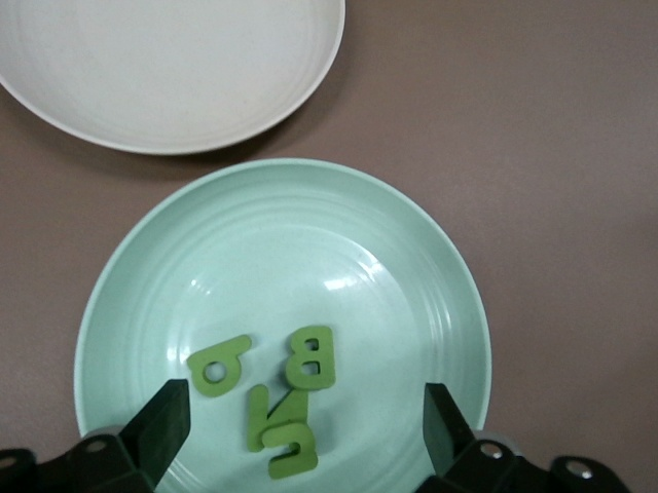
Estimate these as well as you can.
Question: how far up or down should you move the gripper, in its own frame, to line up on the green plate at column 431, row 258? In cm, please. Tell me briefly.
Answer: It's 5.4cm up in the gripper's frame.

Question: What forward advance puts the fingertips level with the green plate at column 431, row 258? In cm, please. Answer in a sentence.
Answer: The green plate at column 431, row 258 lies ahead of the gripper tips, along the gripper axis, by 5.7cm.

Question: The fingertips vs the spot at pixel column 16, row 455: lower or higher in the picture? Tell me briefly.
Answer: The fingertips are higher in the picture.

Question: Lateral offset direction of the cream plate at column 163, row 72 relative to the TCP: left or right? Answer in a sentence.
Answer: From the hand's current position, the cream plate at column 163, row 72 is to the left.

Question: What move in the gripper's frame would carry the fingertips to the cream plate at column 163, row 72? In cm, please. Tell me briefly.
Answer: Move 8.8cm to the left, 16.0cm up and 8.0cm forward.

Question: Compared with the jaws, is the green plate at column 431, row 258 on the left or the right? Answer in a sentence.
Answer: With the gripper as reference, the green plate at column 431, row 258 sits to the right.

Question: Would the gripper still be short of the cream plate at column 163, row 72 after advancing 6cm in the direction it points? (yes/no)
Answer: Yes

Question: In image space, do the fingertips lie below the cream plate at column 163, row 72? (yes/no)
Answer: Yes.

